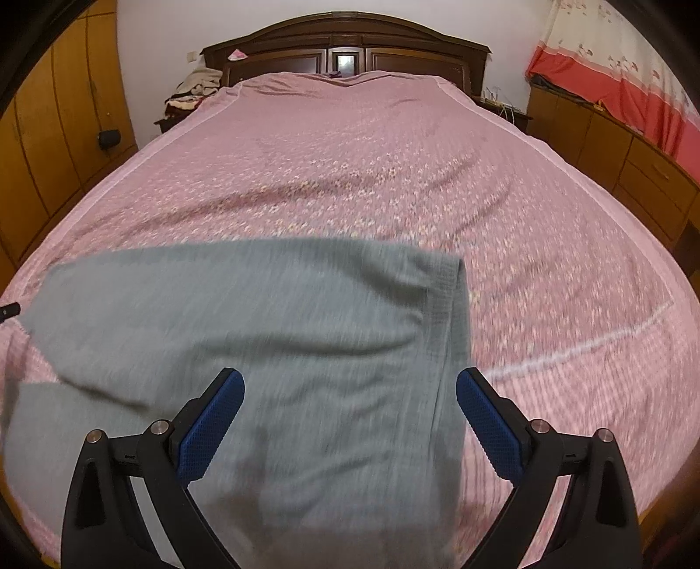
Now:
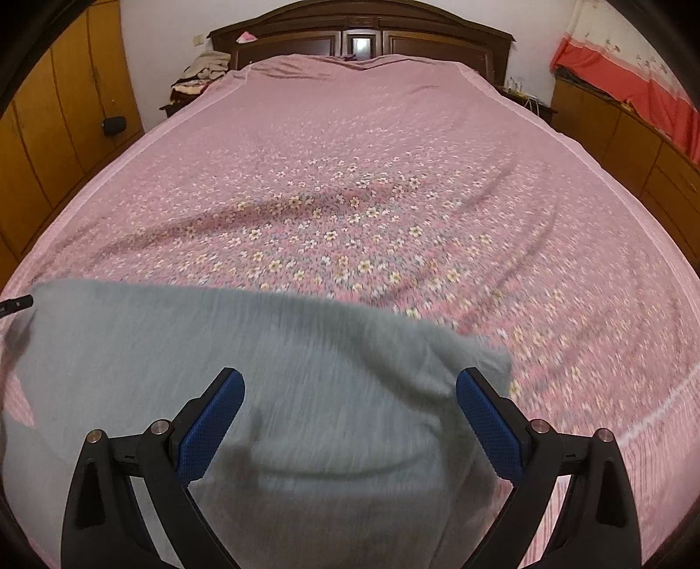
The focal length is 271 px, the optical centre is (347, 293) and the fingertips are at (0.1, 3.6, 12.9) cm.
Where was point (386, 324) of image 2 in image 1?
[377, 246]
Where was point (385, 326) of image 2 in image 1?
[376, 247]
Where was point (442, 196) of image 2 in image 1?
[414, 180]
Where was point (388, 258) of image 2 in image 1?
[375, 218]
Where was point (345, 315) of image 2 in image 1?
[348, 245]
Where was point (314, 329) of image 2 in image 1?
[326, 257]
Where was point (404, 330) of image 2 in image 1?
[388, 247]
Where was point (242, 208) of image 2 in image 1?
[264, 190]
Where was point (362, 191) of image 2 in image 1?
[354, 178]
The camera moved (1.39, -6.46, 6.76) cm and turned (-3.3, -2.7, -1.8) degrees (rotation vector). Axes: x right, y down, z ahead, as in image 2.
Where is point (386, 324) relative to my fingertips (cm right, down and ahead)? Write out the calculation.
Match in image 1: (377, 246)
Lens distortion: small
Corrected for the turn = (377, 246) rotated by (3.3, 2.7, 1.8) degrees = (392, 231)
Shift in y = 231 − 324 = -93 px
Pixels from centre = 231 − 293 = -62 px
Depth = (focal length × move down − pixels from centre × move ahead) / shift = (271 × (-6.46) − (-62) × 6.76) / (-93) = (-1750.66 − (-419.12)) / (-93) = -1331.54 / (-93) = 14.3 cm
Right of the camera = (x − centre x) × depth / focal length = (386 − 347) × 14.3 / 271 = 2.1 cm
Down from the camera = (y − centre y) × depth / focal length = (324 − 293) × 14.3 / 271 = 1.6 cm
Offset = (right, down, depth) − fingertips = (2.1, 1.6, 14.3) − (0.1, 3.6, 12.9) = (2.0, -2.0, 1.4) cm
Would closing now pinch that exact spot? no
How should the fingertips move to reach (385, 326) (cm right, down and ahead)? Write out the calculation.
Match in image 1: (376, 247)
Lens distortion: small
Corrected for the turn = (376, 247) rotated by (3.3, 2.7, 1.8) degrees = (391, 232)
Shift in y = 232 − 326 = -94 px
Pixels from centre = 232 − 293 = -61 px
Depth = (focal length × move down − pixels from centre × move ahead) / shift = (271 × (-6.46) − (-61) × 6.76) / (-94) = (-1750.66 − (-412.36)) / (-94) = -1338.3 / (-94) = 14.2 cm
Right of the camera = (x − centre x) × depth / focal length = (385 − 347) × 14.2 / 271 = 2.0 cm
Down from the camera = (y − centre y) × depth / focal length = (326 − 293) × 14.2 / 271 = 1.7 cm
Offset = (right, down, depth) − fingertips = (2.0, 1.7, 14.2) − (0.1, 3.6, 12.9) = (1.9, -1.9, 1.3) cm
Would closing now pinch that exact spot? no
